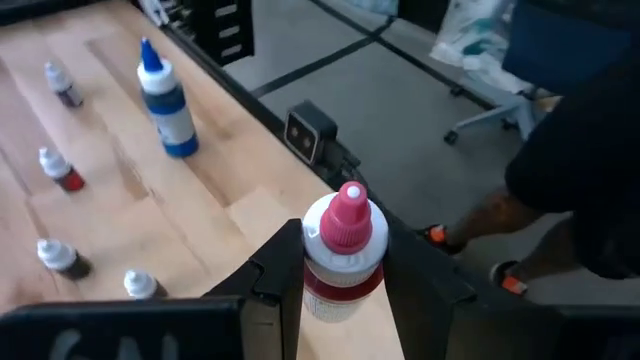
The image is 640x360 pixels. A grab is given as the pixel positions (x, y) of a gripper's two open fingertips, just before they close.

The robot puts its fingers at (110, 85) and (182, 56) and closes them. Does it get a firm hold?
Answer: No

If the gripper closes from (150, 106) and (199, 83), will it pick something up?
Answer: No

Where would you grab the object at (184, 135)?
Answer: [[124, 76], [189, 82]]

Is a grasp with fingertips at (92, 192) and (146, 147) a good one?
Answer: No

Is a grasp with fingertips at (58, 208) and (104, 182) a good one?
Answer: No

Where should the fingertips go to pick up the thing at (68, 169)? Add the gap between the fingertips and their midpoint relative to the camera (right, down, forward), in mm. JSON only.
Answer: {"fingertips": [[43, 189], [87, 164]], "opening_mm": 39, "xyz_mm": [-231, -5, 289]}

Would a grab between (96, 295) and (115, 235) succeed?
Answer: No

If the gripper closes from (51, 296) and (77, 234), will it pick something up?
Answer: Yes

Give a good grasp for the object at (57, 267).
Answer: [[45, 286], [92, 243]]

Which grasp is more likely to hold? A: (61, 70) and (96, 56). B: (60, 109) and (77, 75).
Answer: B

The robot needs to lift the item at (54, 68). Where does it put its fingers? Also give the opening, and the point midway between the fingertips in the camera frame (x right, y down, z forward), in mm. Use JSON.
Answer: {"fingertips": [[49, 89], [84, 94]], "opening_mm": 38, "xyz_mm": [-278, -99, 348]}

